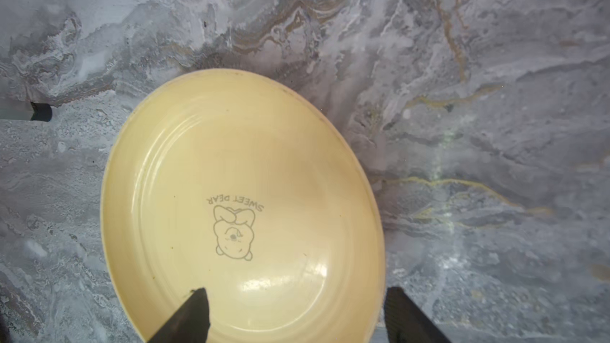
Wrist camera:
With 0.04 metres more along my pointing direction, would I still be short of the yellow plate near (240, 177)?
Yes
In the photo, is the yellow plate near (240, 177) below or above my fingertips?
The yellow plate near (240, 177) appears above the fingertips in the photo.
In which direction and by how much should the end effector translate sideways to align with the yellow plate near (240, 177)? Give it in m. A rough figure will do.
0.04 metres left, approximately.
